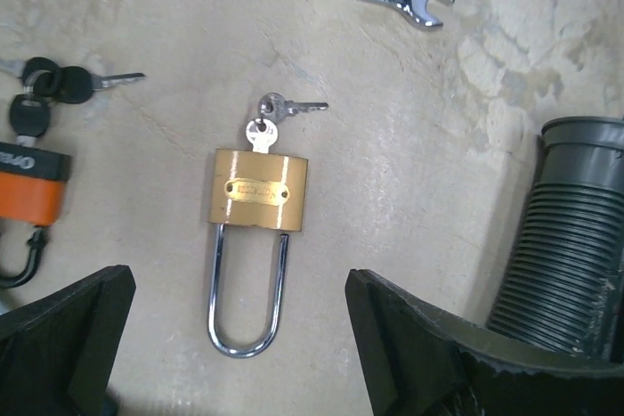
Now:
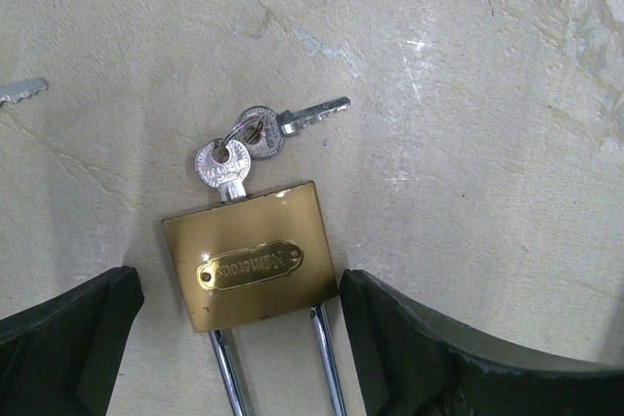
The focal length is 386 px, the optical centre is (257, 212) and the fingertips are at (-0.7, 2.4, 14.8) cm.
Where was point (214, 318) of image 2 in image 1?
[224, 216]
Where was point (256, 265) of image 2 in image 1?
[260, 192]
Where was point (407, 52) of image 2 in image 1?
[354, 84]
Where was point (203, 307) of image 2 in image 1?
[220, 207]
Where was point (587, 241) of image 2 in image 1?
[461, 210]
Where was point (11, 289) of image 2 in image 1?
[97, 197]
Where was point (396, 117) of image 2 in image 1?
[346, 120]
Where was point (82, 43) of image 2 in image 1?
[169, 57]
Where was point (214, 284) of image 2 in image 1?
[232, 195]
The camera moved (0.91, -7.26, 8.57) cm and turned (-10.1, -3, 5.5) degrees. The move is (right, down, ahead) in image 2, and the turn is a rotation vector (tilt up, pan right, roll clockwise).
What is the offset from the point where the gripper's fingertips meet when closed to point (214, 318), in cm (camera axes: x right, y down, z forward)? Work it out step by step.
Match in image 1: (224, 216)
Lens distortion: small
Without the rotation = (224, 216) rotated by (10.1, 3, -5.5) degrees = (241, 150)
Disparity in y = 150 - 318 = -168 px
Pixels from centre = 150 - 212 = -62 px
Depth = (focal length · move down - pixels from centre · move ahead) / disparity = (386 · (-7.26) - (-62) · 8.57) / (-168) = (-2802.36 - (-531.34)) / (-168) = -2271.02 / (-168) = 13.5 cm
Right of the camera = (x - centre x) · depth / focal length = (214 - 257) · 13.5 / 386 = -1.5 cm
Down from the camera = (y - centre y) · depth / focal length = (318 - 212) · 13.5 / 386 = 3.7 cm
Offset = (right, down, depth) - fingertips = (-1.5, 3.7, 13.5) - (-0.7, 2.4, 14.8) = (-0.8, 1.3, -1.3) cm
Would closing now pinch that exact spot? yes
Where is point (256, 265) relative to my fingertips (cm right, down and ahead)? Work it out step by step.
Match in image 1: (260, 192)
Lens distortion: small
Without the rotation = (260, 192) rotated by (10.1, 3, -5.5) degrees = (275, 121)
Disparity in y = 121 - 265 = -144 px
Pixels from centre = 121 - 212 = -91 px
Depth = (focal length · move down - pixels from centre · move ahead) / disparity = (386 · (-7.26) - (-91) · 8.57) / (-144) = (-2802.36 - (-779.87)) / (-144) = -2022.49 / (-144) = 14.0 cm
Right of the camera = (x - centre x) · depth / focal length = (256 - 257) · 14.0 / 386 = 0.0 cm
Down from the camera = (y - centre y) · depth / focal length = (265 - 212) · 14.0 / 386 = 1.9 cm
Offset = (right, down, depth) - fingertips = (0.0, 1.9, 14.0) - (-0.7, 2.4, 14.8) = (0.7, -0.5, -0.8) cm
Would closing now pinch that exact spot? yes
